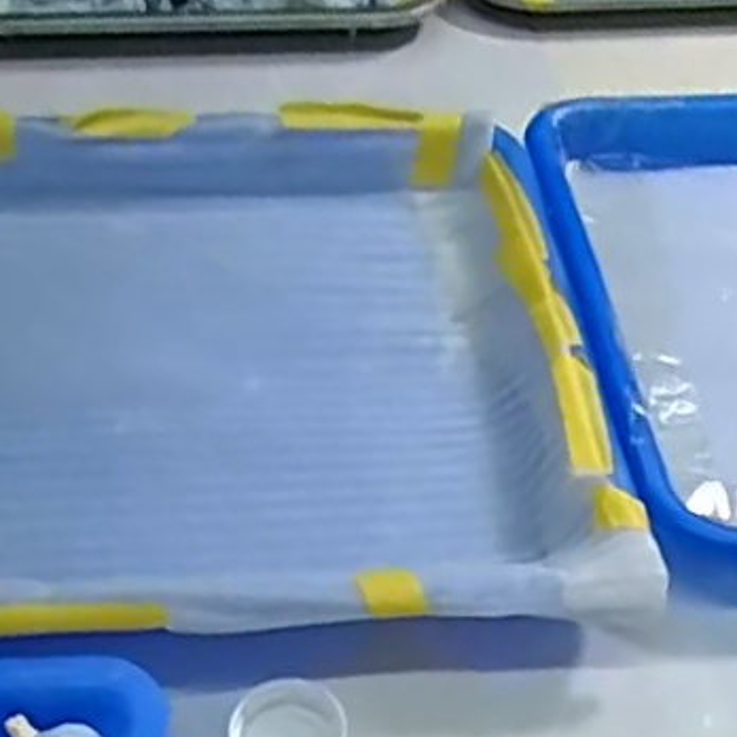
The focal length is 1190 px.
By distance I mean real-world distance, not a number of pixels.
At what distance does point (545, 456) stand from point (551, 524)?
2.6 centimetres

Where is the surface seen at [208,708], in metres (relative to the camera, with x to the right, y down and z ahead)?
(-0.043, 0.093, 0.320)

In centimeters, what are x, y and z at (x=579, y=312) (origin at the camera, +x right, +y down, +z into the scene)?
(7.3, -1.9, 41.3)

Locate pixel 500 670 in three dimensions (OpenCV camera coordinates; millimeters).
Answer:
(38, 87, 334)

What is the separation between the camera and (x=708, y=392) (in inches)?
16.41

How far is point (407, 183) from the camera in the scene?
49.9 cm

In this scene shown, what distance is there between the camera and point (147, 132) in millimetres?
496

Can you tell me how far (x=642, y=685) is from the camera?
0.33 metres

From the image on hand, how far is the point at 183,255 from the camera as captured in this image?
0.47 metres

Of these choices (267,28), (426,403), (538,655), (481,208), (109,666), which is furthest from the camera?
(267,28)

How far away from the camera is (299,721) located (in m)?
0.32

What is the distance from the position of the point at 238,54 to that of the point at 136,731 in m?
0.37

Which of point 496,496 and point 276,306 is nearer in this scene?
point 496,496

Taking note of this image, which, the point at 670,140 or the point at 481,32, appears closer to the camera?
the point at 670,140

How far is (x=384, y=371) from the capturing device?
42.8 centimetres

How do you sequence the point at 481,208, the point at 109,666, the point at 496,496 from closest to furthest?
the point at 109,666, the point at 496,496, the point at 481,208

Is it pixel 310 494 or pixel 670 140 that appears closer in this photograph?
pixel 310 494

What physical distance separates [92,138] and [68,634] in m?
0.24

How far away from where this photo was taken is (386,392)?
421 millimetres

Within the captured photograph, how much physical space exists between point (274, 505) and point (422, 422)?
6.1cm

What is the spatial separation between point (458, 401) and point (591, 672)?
0.12m

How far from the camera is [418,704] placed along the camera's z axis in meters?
0.33

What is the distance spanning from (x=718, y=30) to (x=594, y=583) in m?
0.41
